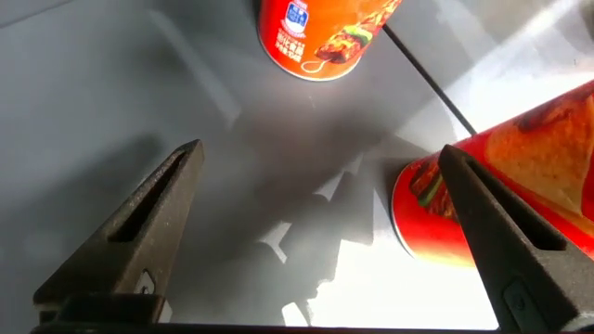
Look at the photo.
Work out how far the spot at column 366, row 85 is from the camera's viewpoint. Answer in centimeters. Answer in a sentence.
That's 19.4 cm.
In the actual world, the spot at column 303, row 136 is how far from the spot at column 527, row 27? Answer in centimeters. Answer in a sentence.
It comes to 21.1 cm.
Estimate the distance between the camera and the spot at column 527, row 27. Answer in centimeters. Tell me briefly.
23.7 cm from the camera.
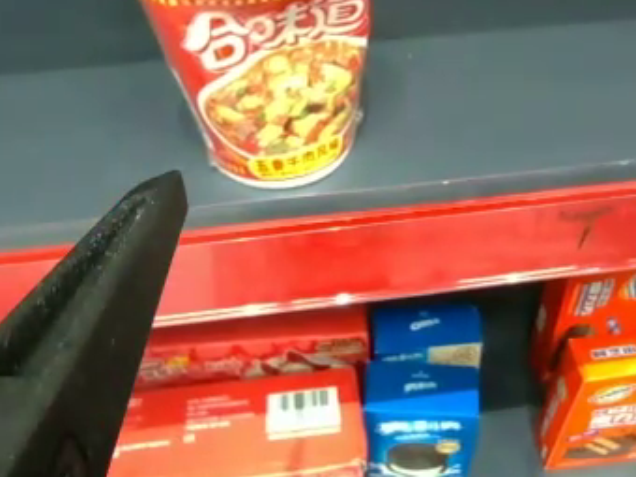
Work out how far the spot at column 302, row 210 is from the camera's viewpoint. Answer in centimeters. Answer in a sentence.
That's 29.7 cm.
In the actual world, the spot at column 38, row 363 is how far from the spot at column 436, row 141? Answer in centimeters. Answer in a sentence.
It comes to 24.8 cm.
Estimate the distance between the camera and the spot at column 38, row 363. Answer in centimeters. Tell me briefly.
8.6 cm from the camera.
